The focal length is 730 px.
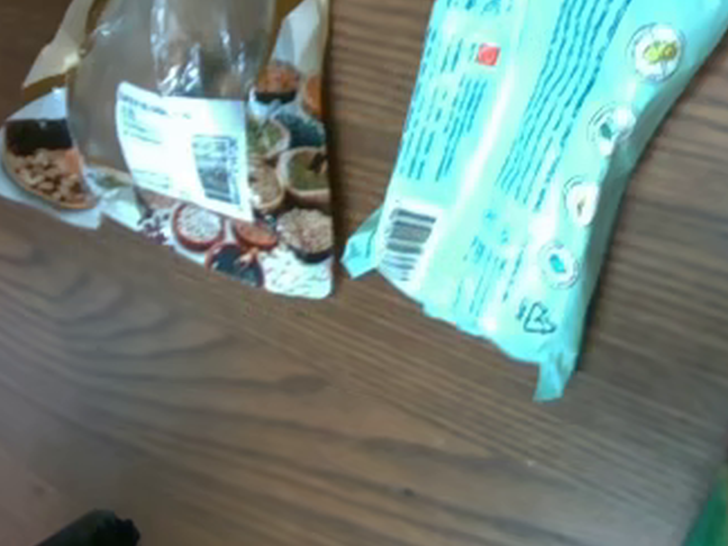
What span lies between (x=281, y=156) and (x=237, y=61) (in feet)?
0.102

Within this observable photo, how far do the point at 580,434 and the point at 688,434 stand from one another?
0.104ft

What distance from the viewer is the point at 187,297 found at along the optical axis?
30.9cm

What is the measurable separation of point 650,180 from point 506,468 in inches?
3.94

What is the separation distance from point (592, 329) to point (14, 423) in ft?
1.066

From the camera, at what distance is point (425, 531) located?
24.9 centimetres

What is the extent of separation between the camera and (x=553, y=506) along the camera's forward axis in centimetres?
21.8

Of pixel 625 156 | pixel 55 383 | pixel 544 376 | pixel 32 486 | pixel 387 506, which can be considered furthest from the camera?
pixel 32 486

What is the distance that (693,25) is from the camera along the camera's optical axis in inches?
6.08

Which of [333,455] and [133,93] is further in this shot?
[333,455]

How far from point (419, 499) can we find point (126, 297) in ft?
0.532

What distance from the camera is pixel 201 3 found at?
0.735 feet

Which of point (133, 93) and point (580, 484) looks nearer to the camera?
point (580, 484)

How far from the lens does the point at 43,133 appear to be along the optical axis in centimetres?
29.8

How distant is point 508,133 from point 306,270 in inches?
3.55

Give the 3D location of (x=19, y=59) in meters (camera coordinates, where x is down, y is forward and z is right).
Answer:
(-0.099, 0.360, -0.159)

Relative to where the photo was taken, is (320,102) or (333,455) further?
(333,455)

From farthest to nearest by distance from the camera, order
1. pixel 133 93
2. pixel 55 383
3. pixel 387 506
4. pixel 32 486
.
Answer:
pixel 32 486 > pixel 55 383 > pixel 387 506 > pixel 133 93

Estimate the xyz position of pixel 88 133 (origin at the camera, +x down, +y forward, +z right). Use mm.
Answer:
(-49, 270, -96)

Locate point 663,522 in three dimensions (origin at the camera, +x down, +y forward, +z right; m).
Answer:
(0.071, 0.198, 0.086)

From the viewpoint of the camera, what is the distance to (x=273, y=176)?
0.238m

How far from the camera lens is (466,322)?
21.5 cm

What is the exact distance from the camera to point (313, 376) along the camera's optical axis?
272mm
